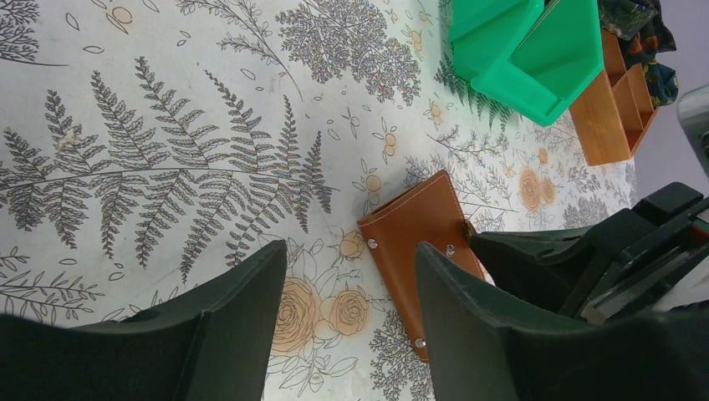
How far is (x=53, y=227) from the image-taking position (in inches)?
5.28

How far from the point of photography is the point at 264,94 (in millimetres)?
196

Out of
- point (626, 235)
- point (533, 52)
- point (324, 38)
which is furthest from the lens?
point (533, 52)

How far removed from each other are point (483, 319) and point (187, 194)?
141 millimetres

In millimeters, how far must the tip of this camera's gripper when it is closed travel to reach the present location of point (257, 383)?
61

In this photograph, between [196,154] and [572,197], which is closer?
[196,154]

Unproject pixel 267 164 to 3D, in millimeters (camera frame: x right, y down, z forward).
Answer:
(-47, -21, 191)

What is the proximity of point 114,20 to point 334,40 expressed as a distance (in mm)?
122

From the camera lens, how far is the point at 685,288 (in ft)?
0.39

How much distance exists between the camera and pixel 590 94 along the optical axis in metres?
0.43

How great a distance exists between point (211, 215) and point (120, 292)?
4.8 cm

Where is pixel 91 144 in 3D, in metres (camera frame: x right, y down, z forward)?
(-0.108, -0.024, 0.145)

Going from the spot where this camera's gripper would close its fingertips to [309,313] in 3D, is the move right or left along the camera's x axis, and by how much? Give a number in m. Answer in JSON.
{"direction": "left", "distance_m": 0.023}

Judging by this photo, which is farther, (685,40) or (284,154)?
(685,40)

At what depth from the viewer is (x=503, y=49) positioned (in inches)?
10.28

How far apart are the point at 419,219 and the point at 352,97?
9.0 cm

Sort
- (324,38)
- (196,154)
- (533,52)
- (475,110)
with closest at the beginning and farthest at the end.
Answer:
(196,154)
(324,38)
(475,110)
(533,52)

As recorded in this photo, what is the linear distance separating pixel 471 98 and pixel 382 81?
0.360 feet

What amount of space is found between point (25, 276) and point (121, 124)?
0.07 meters

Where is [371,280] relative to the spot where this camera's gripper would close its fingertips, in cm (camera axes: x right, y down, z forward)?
(1.2, 2.9, 7.6)

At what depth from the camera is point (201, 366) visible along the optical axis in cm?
6.9

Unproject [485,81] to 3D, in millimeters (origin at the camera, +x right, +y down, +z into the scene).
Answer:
(99, -94, 275)

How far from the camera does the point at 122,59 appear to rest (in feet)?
0.51

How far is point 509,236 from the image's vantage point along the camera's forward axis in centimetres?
21.4

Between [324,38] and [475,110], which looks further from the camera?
[475,110]

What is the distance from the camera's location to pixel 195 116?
171mm

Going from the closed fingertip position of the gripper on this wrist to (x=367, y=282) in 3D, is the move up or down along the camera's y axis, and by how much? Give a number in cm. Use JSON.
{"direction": "down", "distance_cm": 3.0}
